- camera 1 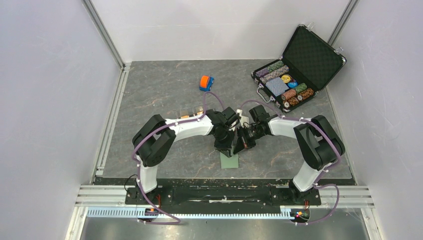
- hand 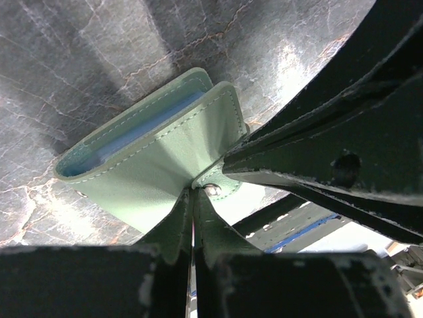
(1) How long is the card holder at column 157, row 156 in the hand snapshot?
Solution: 7.2 centimeters.
